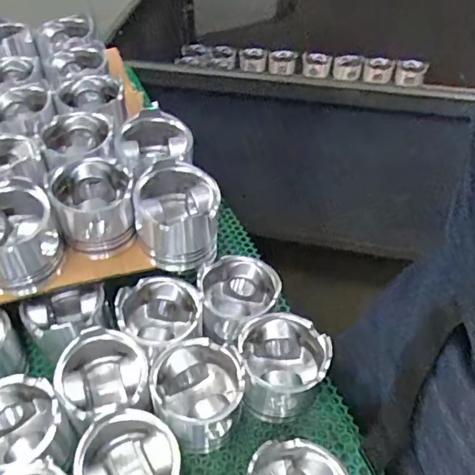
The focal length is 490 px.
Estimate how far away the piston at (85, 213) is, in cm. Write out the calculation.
Endpoints: (92, 156), (92, 258)
Real span ≈ 11.5 cm
Span in pixels = 258 − 156 = 102 px
Depth = focal length × real span ÷ span in pixels = 490 × 11.5 ÷ 102 = 55.2 cm
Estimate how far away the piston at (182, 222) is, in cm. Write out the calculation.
Endpoints: (175, 159), (175, 272)
Real span ≈ 12.7 cm
Span in pixels = 272 − 159 = 113 px
Depth = focal length × real span ÷ span in pixels = 490 × 12.7 ÷ 113 = 55.1 cm
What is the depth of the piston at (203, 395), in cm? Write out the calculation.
Endpoints: (197, 337), (197, 454)
Real span ≈ 12.0 cm
Span in pixels = 454 − 337 = 117 px
Depth = focal length × real span ÷ span in pixels = 490 × 12.0 ÷ 117 = 50.3 cm
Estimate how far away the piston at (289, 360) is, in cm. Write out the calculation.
Endpoints: (283, 312), (283, 422)
Real span ≈ 11.9 cm
Span in pixels = 422 − 312 = 110 px
Depth = focal length × real span ÷ span in pixels = 490 × 11.9 ÷ 110 = 53.0 cm
